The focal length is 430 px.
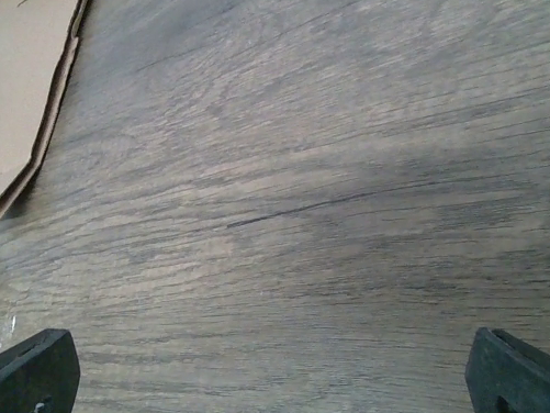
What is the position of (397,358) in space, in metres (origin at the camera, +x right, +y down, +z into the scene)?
(0.044, 0.054, 0.154)

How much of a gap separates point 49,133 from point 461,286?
341mm

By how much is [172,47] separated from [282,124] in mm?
134

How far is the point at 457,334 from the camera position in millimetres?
147

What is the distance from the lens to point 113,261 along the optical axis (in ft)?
0.85

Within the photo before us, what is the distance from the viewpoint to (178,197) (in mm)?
246

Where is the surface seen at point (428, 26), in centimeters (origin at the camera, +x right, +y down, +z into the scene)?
(7.0, -8.2, 19.4)

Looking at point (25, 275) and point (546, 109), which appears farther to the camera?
point (25, 275)

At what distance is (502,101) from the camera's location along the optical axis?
0.17m

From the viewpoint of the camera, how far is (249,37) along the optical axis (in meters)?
0.26

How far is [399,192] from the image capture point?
0.17 meters

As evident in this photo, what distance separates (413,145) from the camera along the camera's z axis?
179 millimetres

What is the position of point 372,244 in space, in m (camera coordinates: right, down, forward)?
(0.039, 0.015, 0.174)

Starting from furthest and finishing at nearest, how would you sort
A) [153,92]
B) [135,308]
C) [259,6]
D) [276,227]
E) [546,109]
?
1. [153,92]
2. [259,6]
3. [135,308]
4. [276,227]
5. [546,109]

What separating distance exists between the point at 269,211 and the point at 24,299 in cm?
20.5

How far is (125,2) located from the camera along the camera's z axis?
370 millimetres

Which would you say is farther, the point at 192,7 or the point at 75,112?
the point at 75,112

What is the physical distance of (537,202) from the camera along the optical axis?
147 mm

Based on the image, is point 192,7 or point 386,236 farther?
point 192,7

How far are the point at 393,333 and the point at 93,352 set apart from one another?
172mm

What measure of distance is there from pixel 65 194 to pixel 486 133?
0.920 feet

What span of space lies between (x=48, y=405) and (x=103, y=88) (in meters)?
0.30

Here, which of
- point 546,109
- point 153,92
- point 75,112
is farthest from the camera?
point 75,112
